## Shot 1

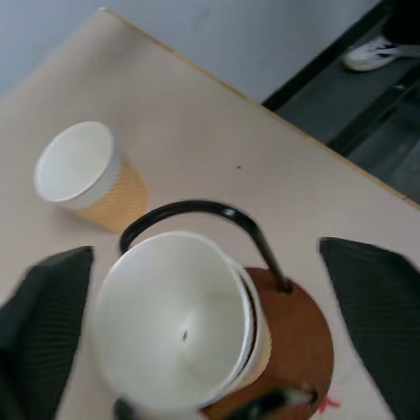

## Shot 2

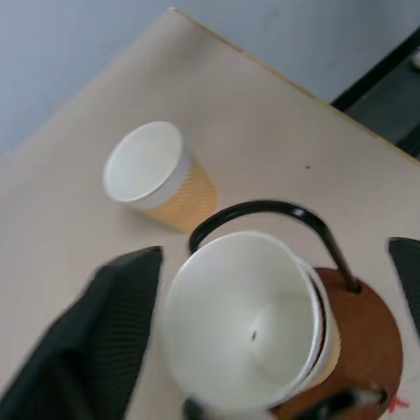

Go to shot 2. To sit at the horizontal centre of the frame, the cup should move right.
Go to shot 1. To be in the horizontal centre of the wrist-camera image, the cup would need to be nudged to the right.
